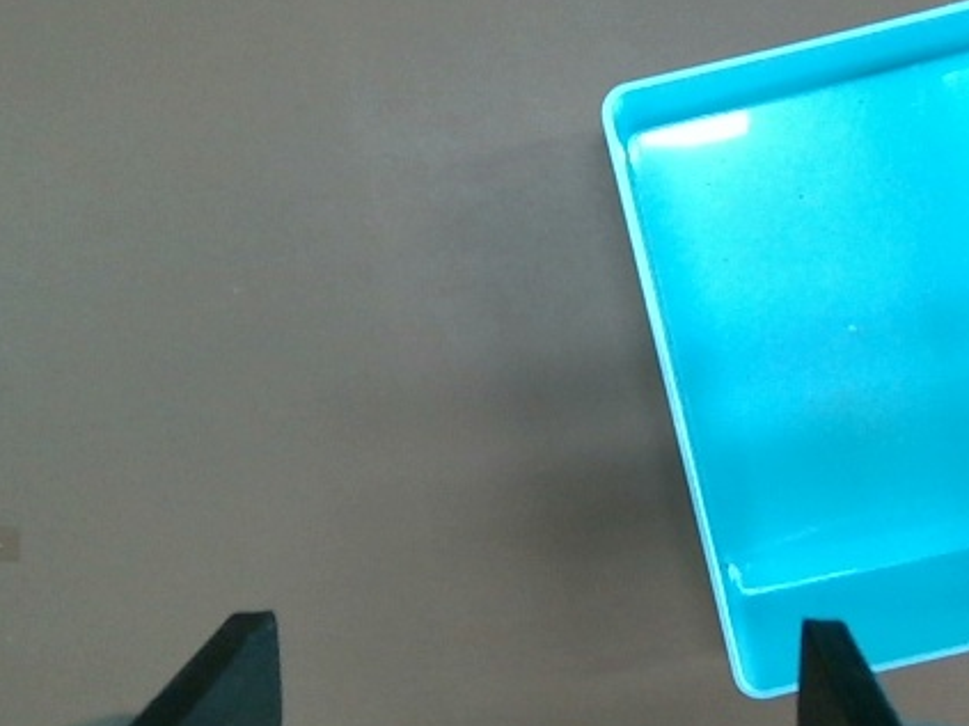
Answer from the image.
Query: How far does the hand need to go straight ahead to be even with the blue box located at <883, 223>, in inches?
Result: 14.7 in
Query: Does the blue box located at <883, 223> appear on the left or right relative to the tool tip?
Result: right
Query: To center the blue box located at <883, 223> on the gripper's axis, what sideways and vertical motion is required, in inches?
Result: 7.1 in to the right, 2.9 in up
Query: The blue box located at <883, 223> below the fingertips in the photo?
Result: no
